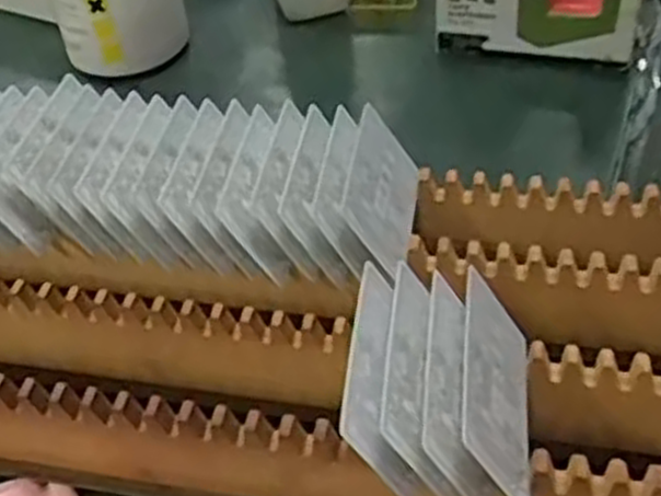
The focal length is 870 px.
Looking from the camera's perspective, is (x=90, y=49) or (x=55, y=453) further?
(x=90, y=49)

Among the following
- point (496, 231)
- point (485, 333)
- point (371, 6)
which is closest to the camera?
point (485, 333)

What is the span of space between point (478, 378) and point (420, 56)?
0.35m

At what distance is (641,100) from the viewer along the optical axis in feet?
1.90

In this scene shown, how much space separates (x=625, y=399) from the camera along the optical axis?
0.37 meters

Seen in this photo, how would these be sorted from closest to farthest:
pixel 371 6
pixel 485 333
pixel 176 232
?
1. pixel 485 333
2. pixel 176 232
3. pixel 371 6

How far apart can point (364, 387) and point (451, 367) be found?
3.6 cm

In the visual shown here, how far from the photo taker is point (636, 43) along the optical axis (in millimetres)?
598

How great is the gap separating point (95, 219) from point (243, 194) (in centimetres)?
7.2

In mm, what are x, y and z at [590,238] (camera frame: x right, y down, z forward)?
(131, -5, 445)

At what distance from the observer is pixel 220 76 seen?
25.71 inches

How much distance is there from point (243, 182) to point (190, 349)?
0.08 metres

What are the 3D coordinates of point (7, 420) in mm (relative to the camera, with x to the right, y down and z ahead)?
(-140, 75, 373)

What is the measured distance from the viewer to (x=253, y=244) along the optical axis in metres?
0.41

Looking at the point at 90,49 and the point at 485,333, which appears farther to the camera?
the point at 90,49

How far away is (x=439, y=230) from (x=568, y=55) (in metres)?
0.21

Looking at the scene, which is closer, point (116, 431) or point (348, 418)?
point (348, 418)

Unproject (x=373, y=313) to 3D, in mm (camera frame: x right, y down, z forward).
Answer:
(17, 26, 350)

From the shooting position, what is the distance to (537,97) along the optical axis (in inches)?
23.72

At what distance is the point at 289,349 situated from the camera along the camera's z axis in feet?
1.29

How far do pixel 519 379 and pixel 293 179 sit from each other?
0.14 m

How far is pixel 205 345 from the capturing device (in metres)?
0.40

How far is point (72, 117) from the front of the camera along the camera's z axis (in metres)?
0.45
